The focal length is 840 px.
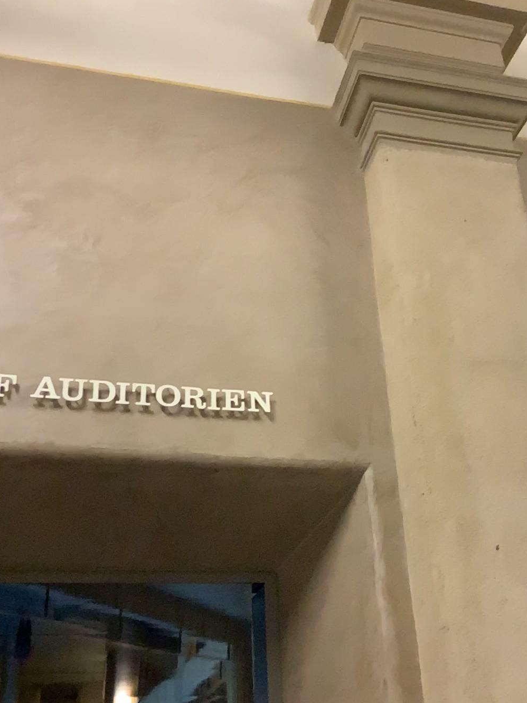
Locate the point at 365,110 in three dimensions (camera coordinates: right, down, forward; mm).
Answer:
(372, -877, 3109)

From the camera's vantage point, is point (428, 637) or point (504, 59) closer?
point (428, 637)

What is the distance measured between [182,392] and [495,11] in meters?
2.05

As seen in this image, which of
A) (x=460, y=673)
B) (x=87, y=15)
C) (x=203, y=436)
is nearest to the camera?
(x=460, y=673)

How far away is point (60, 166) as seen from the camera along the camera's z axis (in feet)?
9.48

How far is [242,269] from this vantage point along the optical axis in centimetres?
286

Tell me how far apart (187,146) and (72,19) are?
690 millimetres

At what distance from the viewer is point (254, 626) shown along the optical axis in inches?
115

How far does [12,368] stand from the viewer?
2501 mm

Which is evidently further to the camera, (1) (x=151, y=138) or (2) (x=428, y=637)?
(1) (x=151, y=138)

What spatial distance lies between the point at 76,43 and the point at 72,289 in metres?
1.07

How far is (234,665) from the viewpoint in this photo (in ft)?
9.49

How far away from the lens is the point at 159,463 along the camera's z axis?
247 centimetres

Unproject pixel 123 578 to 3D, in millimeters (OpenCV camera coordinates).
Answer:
(-482, 781, 2903)

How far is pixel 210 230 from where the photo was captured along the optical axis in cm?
291

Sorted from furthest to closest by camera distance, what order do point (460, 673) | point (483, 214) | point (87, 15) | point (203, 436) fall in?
point (87, 15) → point (483, 214) → point (203, 436) → point (460, 673)

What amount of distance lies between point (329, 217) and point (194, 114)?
2.07 feet

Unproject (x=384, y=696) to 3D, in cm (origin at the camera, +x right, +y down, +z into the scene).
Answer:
(33, 94, 225)

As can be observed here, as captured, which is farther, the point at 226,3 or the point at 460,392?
the point at 226,3

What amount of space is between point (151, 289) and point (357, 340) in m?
0.69

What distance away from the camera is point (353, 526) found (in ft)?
8.50

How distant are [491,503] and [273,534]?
0.75 meters

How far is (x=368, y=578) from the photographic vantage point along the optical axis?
2451mm
